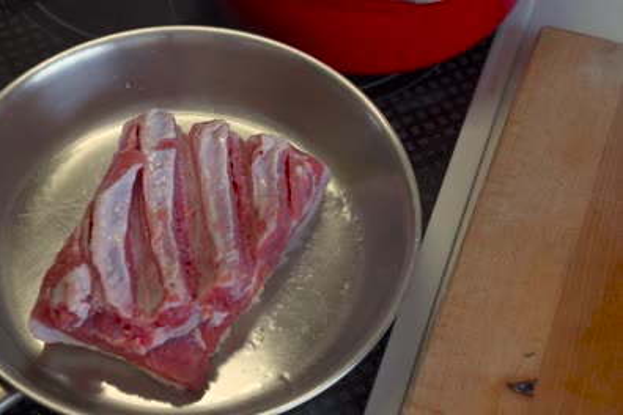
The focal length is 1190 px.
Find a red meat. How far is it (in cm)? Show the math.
Location: (175, 246)
Edges: (77, 343), (279, 139)
Span in the image = sqrt((279 - 77)^2 + (343 - 139)^2) = 287 px
Physical span ≈ 16.5 cm
Distance = focal length * physical span / span in the image = 1190 * 16.5 / 287 = 68.4 cm
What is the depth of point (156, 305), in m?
0.664
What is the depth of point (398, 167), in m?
0.734
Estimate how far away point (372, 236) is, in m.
0.749
